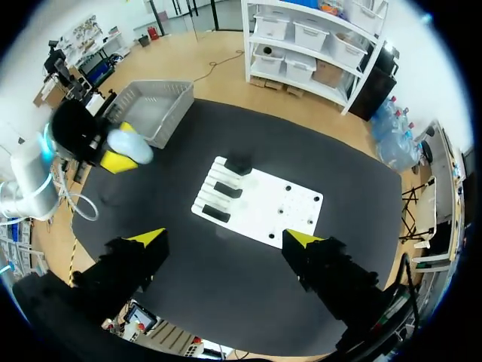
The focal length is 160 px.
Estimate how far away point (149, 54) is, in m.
2.180
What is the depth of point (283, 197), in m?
0.364
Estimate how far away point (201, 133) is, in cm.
45.1
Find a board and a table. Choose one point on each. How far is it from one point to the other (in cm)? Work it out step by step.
Board: pixel (290, 207), depth ≈ 35.4 cm
Table: pixel (174, 272), depth ≈ 32.2 cm
Difference across the image ≈ 32.4 cm
Depth difference = 35.4 - 32.2 = 3.2 cm
Distance = sqrt(difference across the image^2 + depth difference^2) = sqrt(32.4^2 + 3.2^2) = 32.6 cm
